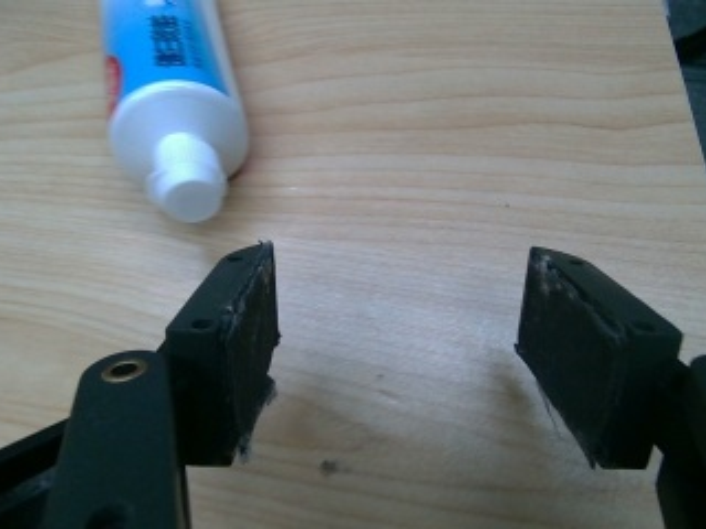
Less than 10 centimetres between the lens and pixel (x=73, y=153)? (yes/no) No.
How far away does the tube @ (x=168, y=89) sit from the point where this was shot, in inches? 5
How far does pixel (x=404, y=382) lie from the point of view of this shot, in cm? 12
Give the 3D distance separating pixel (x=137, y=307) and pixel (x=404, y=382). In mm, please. 78
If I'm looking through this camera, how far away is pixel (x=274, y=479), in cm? 11
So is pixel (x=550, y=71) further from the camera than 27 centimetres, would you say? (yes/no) No.
